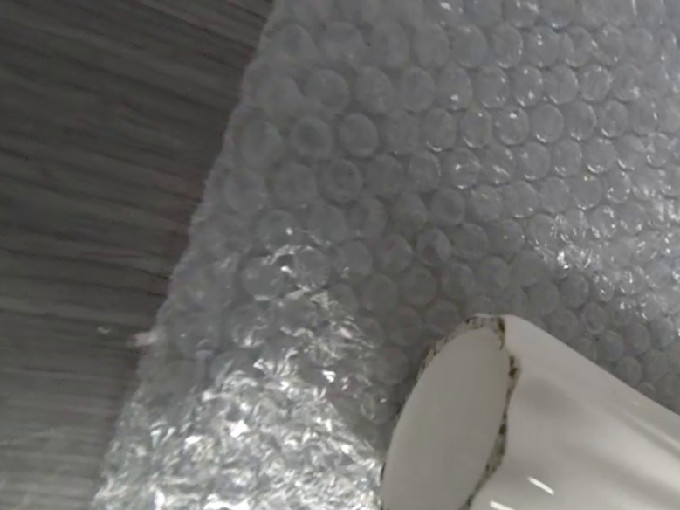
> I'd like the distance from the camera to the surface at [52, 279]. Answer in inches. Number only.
5.3
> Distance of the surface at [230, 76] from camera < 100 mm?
no
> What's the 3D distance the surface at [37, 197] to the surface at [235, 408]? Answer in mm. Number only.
54
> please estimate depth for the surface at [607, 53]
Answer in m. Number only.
0.153
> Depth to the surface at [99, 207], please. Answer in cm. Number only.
13.4
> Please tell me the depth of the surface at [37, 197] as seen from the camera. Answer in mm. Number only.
132
